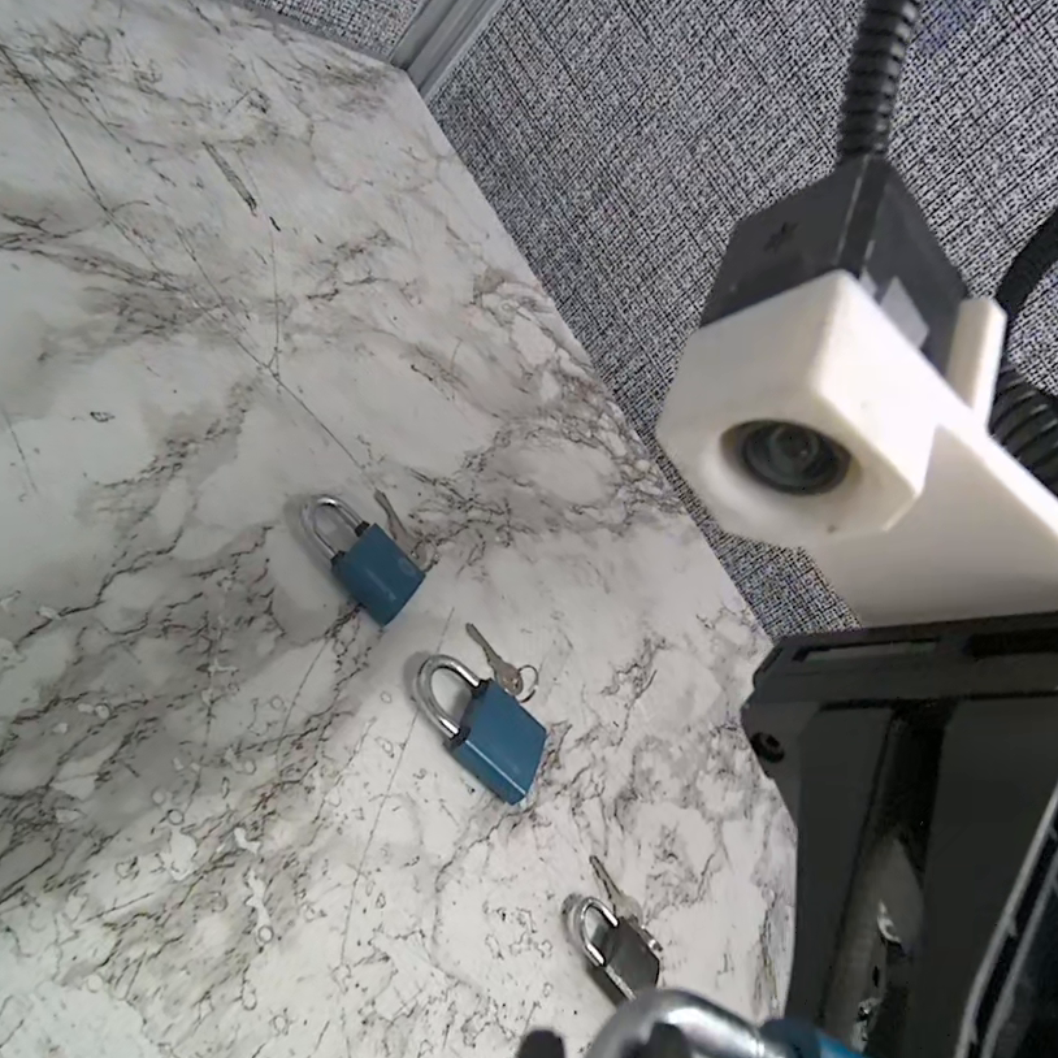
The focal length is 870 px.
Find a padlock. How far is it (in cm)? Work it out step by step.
Location: (499, 744)
Edges: (420, 662), (535, 777)
Apparent size = √((535 − 420)² + (777 − 662)²) = 163 px
Real size ≈ 7.2 cm
Depth = focal length × real size ÷ apparent size = 870 × 7.2 ÷ 163 = 38.4 cm
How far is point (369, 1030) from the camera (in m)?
0.302
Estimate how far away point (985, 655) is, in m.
0.165
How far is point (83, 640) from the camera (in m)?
0.295
